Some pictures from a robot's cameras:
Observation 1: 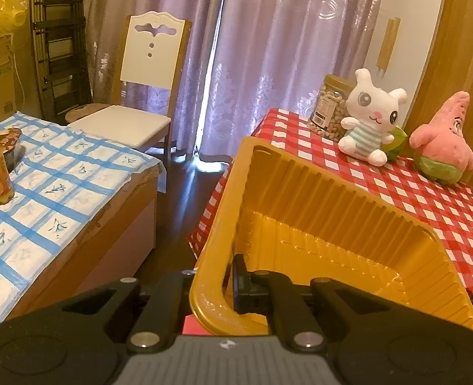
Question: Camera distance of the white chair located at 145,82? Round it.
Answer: About 1.30 meters.

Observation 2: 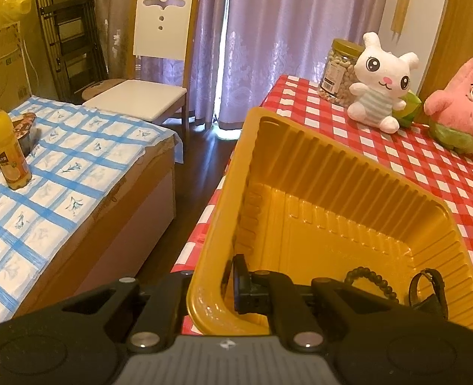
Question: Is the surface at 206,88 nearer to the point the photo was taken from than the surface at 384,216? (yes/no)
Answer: no

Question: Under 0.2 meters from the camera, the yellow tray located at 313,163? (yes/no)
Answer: no

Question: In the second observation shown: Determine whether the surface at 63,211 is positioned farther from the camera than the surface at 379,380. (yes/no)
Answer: yes

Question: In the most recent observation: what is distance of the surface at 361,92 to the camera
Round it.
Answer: Close to 0.48 meters.

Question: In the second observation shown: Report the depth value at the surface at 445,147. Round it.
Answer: The camera is 0.53 meters from the surface at 445,147.

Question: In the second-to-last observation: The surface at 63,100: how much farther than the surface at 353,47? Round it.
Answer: by 0.34 meters

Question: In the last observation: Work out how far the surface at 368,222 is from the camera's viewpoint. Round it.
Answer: Looks like 0.29 meters.

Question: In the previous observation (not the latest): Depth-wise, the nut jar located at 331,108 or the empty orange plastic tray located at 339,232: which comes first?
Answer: The empty orange plastic tray sits closer.

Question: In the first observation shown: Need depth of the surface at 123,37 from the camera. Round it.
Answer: Estimated at 1.22 meters.

